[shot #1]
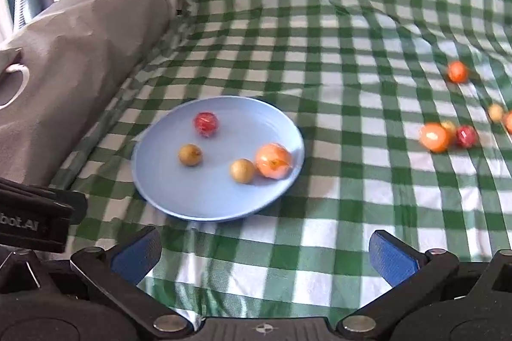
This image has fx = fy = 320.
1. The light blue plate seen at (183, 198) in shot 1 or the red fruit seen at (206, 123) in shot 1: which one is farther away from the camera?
the red fruit
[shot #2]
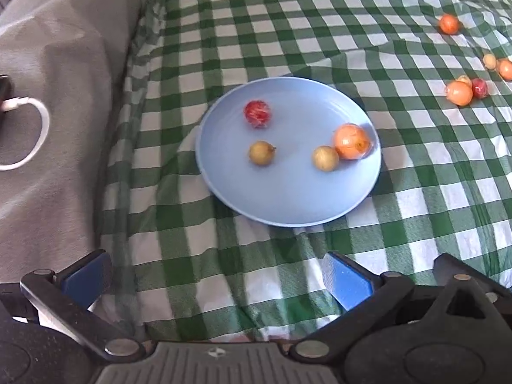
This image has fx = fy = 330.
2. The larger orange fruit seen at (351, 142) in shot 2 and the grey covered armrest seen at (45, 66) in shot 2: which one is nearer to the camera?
the grey covered armrest
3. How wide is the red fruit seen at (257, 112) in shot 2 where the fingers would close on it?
3.1 centimeters
